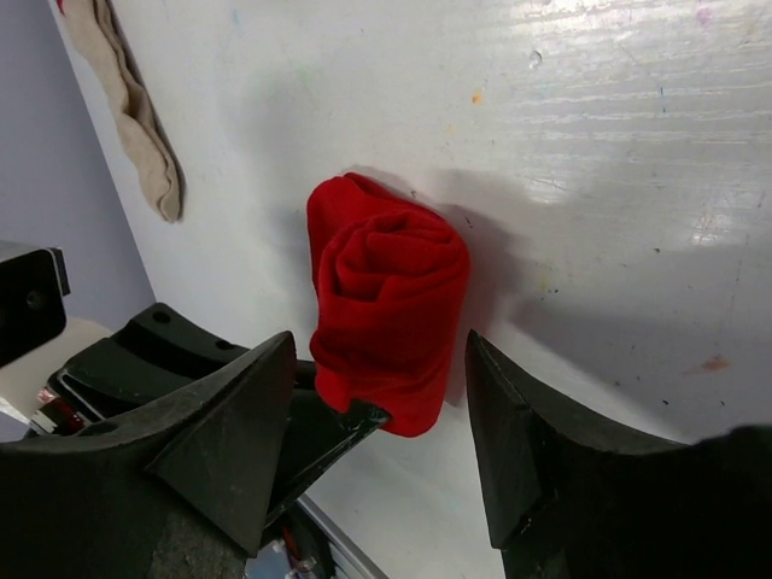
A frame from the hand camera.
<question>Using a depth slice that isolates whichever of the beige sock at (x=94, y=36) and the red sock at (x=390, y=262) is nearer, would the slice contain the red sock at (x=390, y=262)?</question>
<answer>Yes.</answer>
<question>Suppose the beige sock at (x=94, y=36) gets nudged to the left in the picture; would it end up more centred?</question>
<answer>No.</answer>
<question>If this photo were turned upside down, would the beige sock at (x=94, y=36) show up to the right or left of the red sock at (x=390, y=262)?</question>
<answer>Right.</answer>
